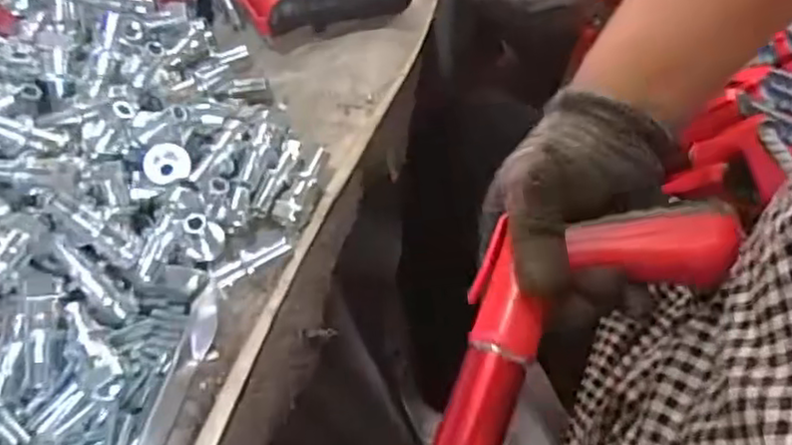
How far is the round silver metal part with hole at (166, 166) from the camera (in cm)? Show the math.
Opposite edges: (141, 164), (191, 164)
True size ≈ 2.8 cm
Apparent size = 191 - 141 = 50 px
Focal length ≈ 660 px
Depth = focal length · true size / apparent size = 660 · 2.8 / 50 = 37.0 cm
